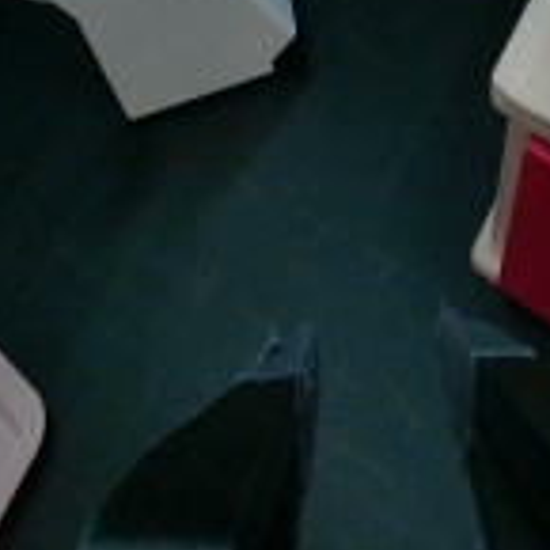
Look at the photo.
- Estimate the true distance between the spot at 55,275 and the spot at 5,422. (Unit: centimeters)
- 6.4 cm.
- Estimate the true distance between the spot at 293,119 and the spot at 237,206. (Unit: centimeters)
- 5.0 cm.
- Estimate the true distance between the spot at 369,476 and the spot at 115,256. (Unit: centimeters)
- 16.7 cm.
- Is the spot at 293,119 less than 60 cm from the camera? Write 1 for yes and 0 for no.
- 1
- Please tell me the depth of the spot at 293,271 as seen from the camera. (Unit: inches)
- 12.1 in.
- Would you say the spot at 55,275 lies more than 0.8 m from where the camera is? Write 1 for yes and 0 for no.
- 0
